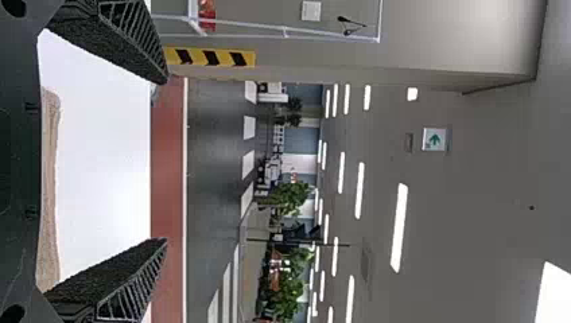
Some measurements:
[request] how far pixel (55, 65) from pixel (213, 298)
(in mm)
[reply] Close to 4861 mm.
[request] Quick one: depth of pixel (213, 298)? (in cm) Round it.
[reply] 455 cm or so.
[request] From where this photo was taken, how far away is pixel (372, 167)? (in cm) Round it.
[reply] 566 cm.
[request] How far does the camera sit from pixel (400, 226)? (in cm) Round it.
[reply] It's roughly 405 cm from the lens.
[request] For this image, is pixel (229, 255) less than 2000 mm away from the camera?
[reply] No.
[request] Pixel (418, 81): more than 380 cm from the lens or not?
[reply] No.
